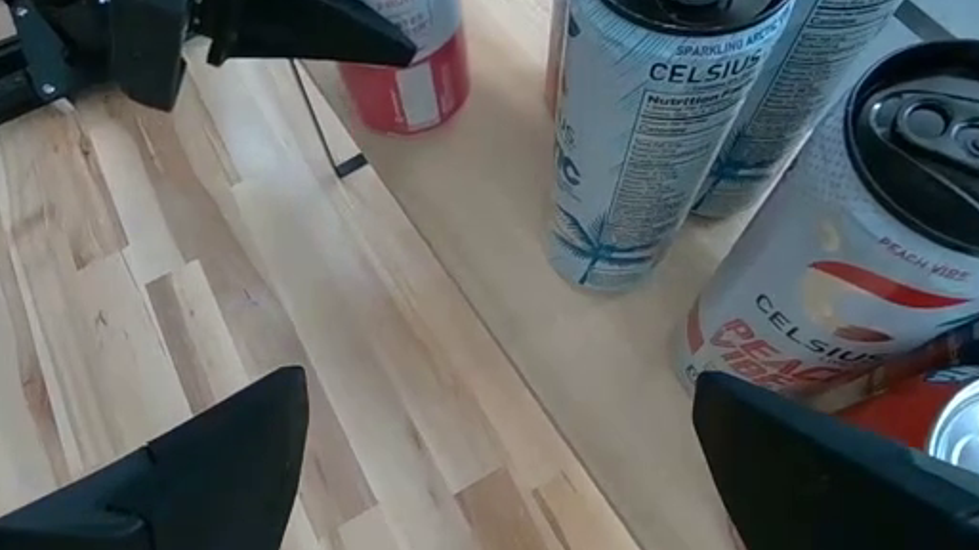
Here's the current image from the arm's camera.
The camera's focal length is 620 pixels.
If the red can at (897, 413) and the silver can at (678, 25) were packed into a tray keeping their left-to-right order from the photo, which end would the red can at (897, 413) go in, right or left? right
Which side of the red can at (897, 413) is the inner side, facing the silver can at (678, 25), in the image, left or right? left
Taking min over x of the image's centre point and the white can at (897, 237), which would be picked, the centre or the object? the centre
